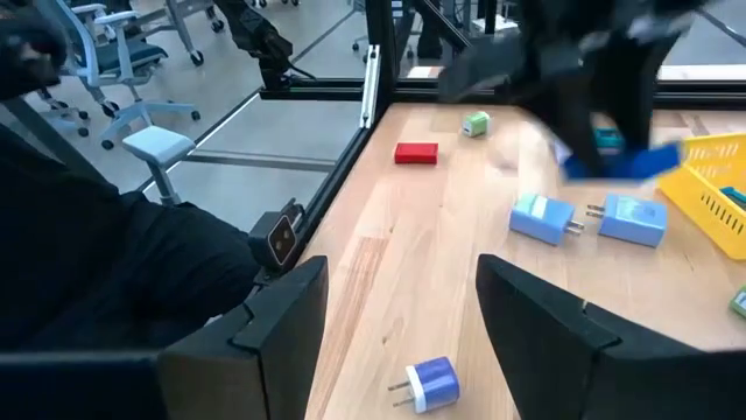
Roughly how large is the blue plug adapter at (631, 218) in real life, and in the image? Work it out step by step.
True size ≈ 8.1 cm
Edges: (590, 210), (666, 226)
Apparent size = √((666 - 590)² + (226 - 210)²) = 78 px
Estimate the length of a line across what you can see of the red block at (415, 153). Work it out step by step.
True size ≈ 6.1 cm
Edges: (395, 153), (437, 153)
Apparent size = 437 - 395 = 42 px
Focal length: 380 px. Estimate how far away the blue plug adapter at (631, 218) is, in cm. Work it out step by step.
Depth = focal length · true size / apparent size = 380 · 8.1 / 78 = 39.5 cm
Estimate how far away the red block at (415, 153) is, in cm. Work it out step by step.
Depth = focal length · true size / apparent size = 380 · 6.1 / 42 = 55.2 cm
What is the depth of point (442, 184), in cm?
51.4
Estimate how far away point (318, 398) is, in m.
0.31
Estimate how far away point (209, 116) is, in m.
2.88
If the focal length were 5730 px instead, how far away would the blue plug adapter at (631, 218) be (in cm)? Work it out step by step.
Depth = focal length · true size / apparent size = 5730 · 8.1 / 78 = 595.0 cm
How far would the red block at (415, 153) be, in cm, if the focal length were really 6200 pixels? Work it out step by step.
Depth = focal length · true size / apparent size = 6200 · 6.1 / 42 = 900.5 cm
